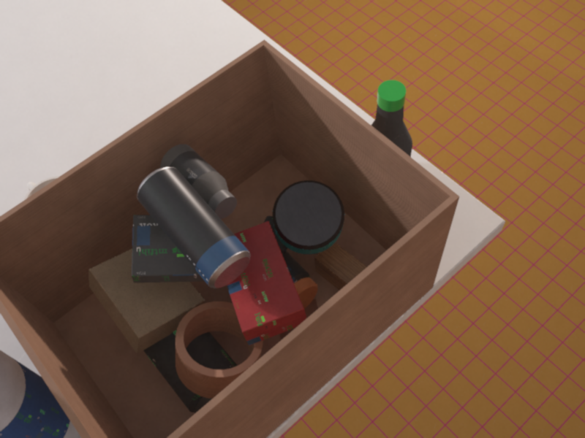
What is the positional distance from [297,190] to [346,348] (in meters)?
0.19

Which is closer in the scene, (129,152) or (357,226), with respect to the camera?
(129,152)

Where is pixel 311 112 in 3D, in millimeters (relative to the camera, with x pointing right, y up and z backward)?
(22, 126, -739)

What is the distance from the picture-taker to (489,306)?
1481mm

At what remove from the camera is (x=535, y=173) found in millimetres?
1655

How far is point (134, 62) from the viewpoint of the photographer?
103.5 centimetres

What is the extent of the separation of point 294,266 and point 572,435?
2.998ft

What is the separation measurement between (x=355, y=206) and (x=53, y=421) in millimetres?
436

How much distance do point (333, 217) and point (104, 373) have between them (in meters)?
0.34

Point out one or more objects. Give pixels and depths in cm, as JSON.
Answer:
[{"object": "can", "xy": [308, 217], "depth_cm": 72.6}]

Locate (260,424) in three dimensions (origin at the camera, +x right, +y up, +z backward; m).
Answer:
(-0.034, -0.219, -0.661)

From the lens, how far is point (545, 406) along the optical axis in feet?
4.45

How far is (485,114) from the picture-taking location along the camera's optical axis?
1765mm

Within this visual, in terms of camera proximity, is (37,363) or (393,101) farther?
(393,101)

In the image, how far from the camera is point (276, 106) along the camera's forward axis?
815 millimetres

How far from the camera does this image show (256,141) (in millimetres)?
849

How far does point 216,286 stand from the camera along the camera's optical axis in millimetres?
626
